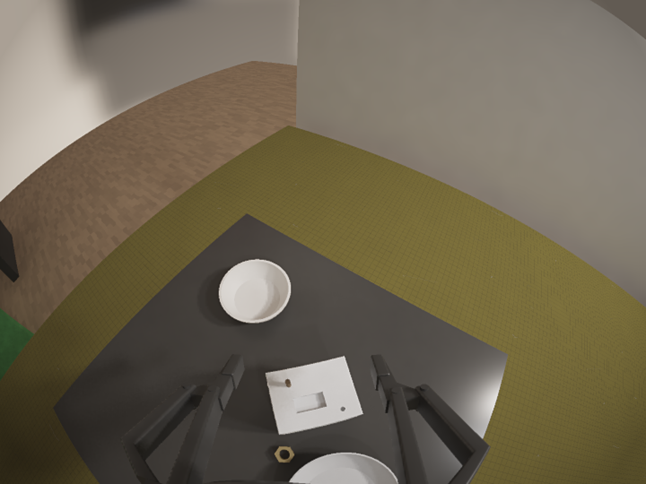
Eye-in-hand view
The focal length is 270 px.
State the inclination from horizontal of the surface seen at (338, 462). 35°
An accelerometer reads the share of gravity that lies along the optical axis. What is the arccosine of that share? 41°
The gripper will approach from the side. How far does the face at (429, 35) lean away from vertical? 0°
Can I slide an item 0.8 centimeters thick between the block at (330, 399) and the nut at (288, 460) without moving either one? yes
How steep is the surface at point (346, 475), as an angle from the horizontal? 0°
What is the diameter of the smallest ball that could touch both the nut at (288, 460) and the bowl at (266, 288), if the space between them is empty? 12.9 centimeters
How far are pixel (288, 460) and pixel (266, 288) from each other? 19.5 centimeters
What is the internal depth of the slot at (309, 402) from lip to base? 0.5 centimeters
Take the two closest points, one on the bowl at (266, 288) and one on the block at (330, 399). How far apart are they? 6.4 centimeters
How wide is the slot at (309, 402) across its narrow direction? 1.3 centimeters
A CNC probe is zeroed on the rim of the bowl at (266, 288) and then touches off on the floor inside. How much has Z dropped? 2.1 centimeters
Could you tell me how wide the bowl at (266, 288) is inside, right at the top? 7.7 centimeters
